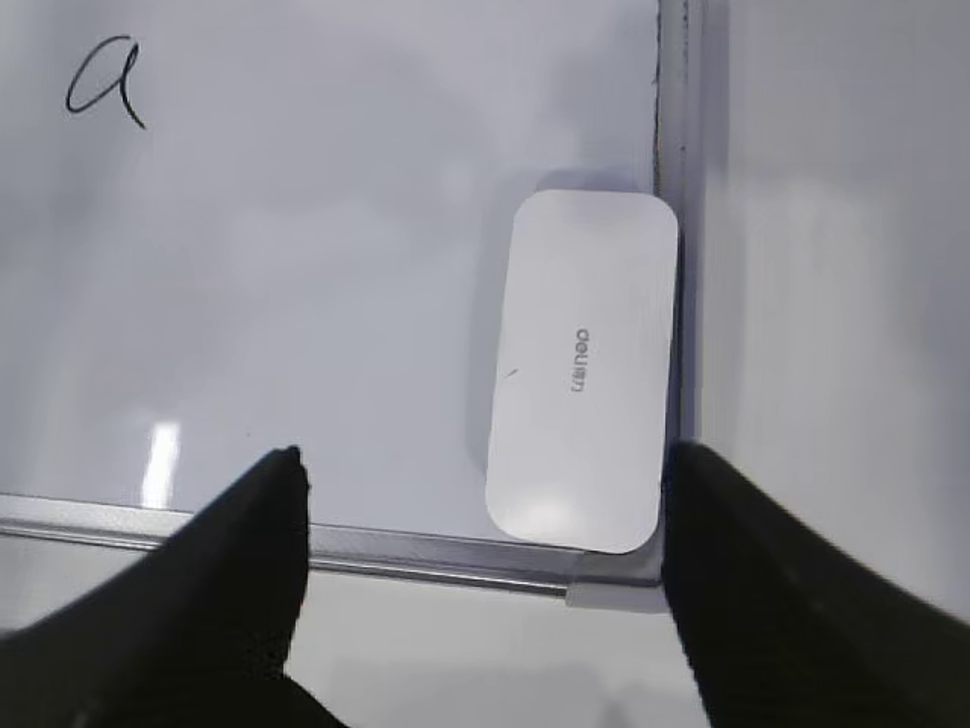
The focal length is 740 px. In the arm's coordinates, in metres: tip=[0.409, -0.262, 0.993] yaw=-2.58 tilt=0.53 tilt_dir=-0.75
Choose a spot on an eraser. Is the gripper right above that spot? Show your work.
Eraser: pixel (584, 387)
Going straight down, the gripper lands at: (536, 442)
Gap right in the image ~ 0.019 m
Gap up in the image ~ 0.020 m
Image right, in the arm's axes = (cos(yaw), sin(yaw)) = (cos(-2.58), sin(-2.58)) = (-0.846, -0.533)
Image up, in the arm's axes = (-sin(yaw), cos(yaw)) = (0.533, -0.846)
Move = gap right * image right + gap up * image up = 0.019 * (-0.846, -0.533) + 0.020 * (0.533, -0.846) = (-0.005, -0.027) m
New position = tip + move = (0.409, -0.262) + (-0.005, -0.027) = (0.404, -0.289) m
Distance to move = sqrt((-0.005)**2 + (-0.027)**2) = 0.027 m
Lined up (within 0.02 m)? 0.027 >= 0.02, so no
